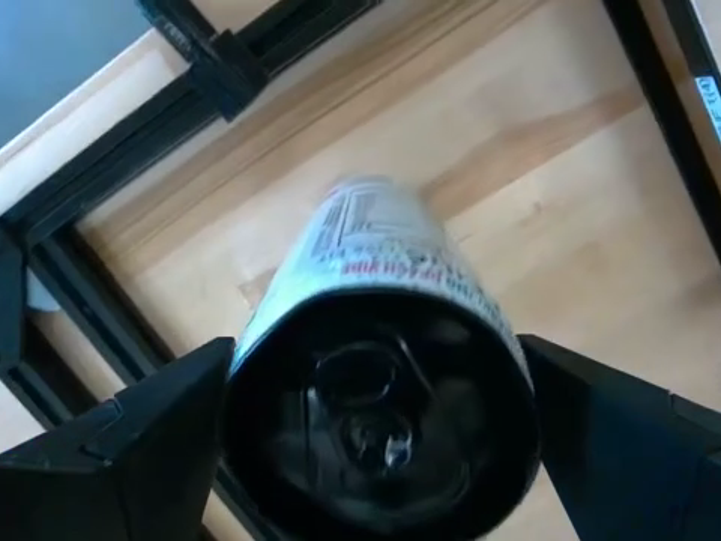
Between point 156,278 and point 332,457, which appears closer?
point 332,457

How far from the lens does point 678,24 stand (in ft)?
0.56

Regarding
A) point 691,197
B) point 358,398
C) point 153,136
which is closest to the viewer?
point 358,398

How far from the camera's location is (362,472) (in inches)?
3.28

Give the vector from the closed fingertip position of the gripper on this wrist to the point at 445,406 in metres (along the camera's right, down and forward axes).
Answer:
(0.010, 0.003, -0.027)

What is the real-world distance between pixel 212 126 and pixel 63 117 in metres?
0.06

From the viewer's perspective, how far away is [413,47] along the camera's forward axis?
20.5 centimetres

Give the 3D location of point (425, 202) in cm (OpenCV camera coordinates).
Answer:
(2.9, -3.1, 22.4)

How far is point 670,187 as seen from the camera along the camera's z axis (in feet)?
0.73

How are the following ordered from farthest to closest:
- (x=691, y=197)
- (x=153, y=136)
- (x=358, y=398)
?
(x=691, y=197) → (x=153, y=136) → (x=358, y=398)

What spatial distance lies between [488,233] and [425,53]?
84 millimetres

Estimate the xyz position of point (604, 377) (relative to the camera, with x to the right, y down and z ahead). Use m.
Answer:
(0.041, 0.018, 0.083)

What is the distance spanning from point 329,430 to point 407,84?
0.17 meters

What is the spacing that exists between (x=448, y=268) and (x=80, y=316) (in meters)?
0.20

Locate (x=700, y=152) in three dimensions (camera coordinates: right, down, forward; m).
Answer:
(0.144, -0.050, 0.214)

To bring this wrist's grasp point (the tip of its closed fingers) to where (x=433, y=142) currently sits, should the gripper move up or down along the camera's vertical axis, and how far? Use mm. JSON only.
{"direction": "up", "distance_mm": 76}

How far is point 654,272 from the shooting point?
23.4 centimetres

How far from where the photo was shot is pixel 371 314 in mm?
82

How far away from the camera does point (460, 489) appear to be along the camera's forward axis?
0.275 ft

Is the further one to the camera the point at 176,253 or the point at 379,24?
the point at 176,253

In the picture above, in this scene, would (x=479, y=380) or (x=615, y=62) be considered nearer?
(x=479, y=380)

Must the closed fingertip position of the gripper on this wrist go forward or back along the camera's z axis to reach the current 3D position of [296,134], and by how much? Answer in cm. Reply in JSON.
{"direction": "forward", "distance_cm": 10.6}

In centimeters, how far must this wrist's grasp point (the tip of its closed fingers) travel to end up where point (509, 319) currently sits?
14.8

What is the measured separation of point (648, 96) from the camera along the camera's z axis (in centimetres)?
21.0

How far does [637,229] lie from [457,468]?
0.19 metres

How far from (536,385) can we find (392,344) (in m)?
0.03

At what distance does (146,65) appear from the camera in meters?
0.19
